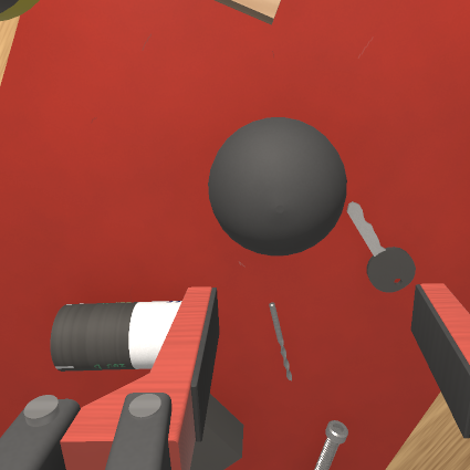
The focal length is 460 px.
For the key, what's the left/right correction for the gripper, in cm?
right by 4.9
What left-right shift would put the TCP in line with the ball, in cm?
left by 0.7
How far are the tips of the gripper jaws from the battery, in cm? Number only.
14.7
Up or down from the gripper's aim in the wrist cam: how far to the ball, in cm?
up by 0.7
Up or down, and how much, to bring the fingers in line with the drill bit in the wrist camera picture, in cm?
down by 9.7
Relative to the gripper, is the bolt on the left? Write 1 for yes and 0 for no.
0
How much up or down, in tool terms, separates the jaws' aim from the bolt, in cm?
down by 16.4
